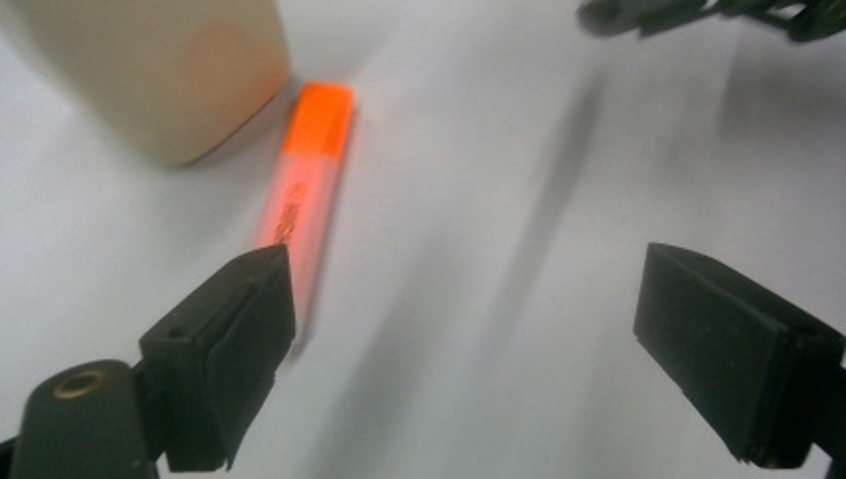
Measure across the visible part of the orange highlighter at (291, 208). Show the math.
Real size ≈ 2.3 cm
Opposite edges: (267, 203), (328, 216)
Size in the image = √((328 − 267)² + (216 − 203)²) = 62 px
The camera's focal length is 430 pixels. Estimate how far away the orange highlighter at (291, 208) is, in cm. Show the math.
Distance from the camera = focal length × real size / size in the image = 430 × 2.3 / 62 = 16.0 cm
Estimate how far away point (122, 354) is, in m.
0.152
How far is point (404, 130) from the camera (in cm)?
20.0
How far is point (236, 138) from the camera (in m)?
0.193
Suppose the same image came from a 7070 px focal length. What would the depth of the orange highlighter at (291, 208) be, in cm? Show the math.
Distance from the camera = focal length × real size / size in the image = 7070 × 2.3 / 62 = 262.3 cm
